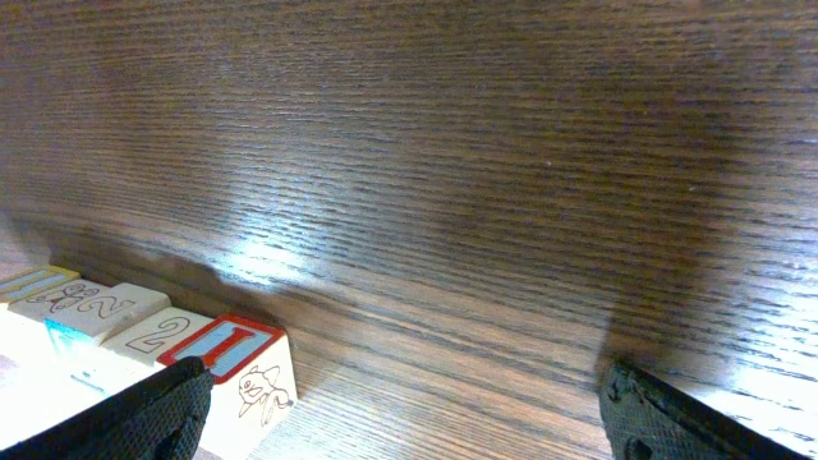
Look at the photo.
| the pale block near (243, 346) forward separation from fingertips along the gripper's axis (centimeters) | 3.4 |
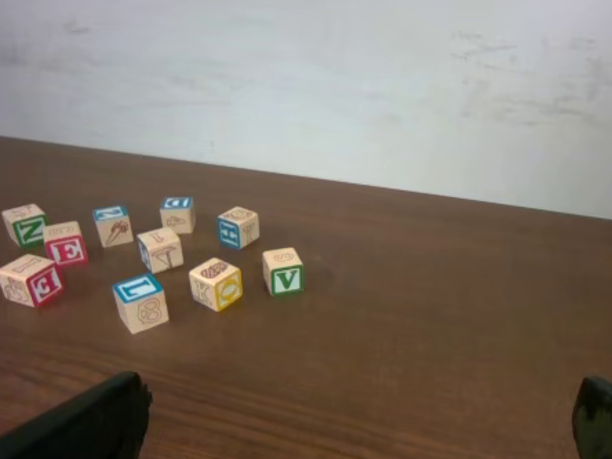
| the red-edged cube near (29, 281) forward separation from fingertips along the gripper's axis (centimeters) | 23.5 |
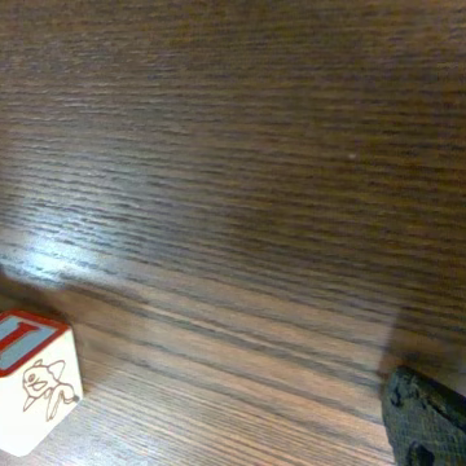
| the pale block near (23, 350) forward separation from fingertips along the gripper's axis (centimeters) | 3.1 |
